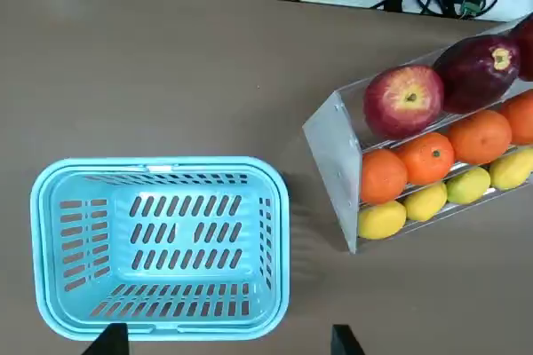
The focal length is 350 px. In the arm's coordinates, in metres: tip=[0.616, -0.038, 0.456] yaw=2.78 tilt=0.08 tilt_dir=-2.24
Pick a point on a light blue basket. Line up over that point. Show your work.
Light blue basket: at (160, 166)
Going straight down, the gripper lands at: (243, 233)
Offset right in the picture ≈ -0.101 m
Offset up in the picture ≈ 0.101 m
Picture right, in the arm's axes = (cos(yaw), sin(yaw)) = (cos(2.78), sin(2.78)) = (-0.935, 0.354)
Picture up, in the arm's axes = (-sin(yaw), cos(yaw)) = (-0.354, -0.935)
Move = offset right × picture right + offset up × picture up = -0.101 × (-0.935, 0.354) + 0.101 × (-0.354, -0.935) = (0.059, -0.130) m
Goal = tip + move = (0.616, -0.038) + (0.059, -0.130) = (0.675, -0.168) m
Length of the move = √(0.059² + (-0.130)²) = 0.143 m
Lined up to begin with (within 0.02 m)? 0.143 ≥ 0.02, so no
